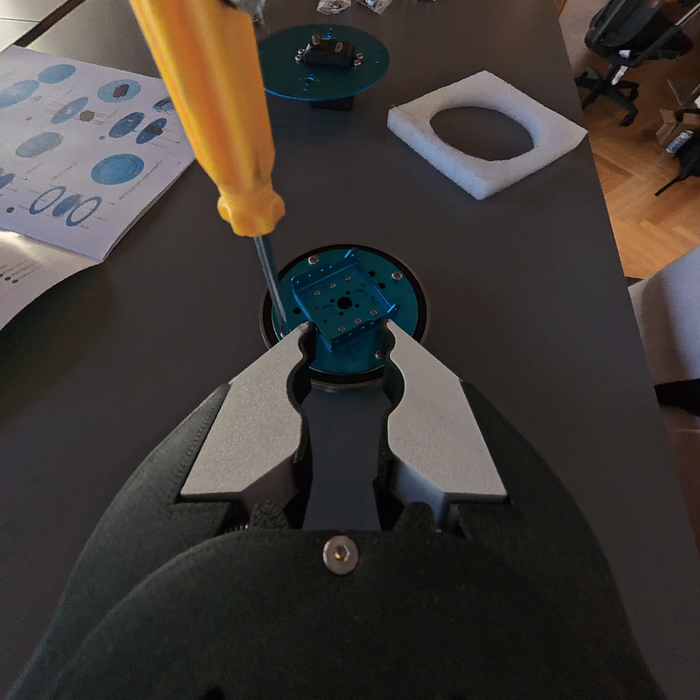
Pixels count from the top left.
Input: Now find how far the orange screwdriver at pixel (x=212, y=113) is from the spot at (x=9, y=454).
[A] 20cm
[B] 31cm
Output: A
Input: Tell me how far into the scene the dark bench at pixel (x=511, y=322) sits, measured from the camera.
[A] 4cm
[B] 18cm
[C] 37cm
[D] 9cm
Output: B
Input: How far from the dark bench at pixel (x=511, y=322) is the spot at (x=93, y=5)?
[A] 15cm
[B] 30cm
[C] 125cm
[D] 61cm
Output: D
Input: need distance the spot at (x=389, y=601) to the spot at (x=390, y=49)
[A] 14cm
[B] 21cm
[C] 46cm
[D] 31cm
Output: C
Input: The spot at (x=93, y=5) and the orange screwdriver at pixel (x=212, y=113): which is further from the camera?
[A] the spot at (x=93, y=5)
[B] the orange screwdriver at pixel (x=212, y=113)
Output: A
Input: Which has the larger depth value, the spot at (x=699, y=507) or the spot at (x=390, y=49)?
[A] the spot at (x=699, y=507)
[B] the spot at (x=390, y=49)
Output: B
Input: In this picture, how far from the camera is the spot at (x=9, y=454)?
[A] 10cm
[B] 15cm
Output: B
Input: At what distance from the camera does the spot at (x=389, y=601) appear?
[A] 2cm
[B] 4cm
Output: B
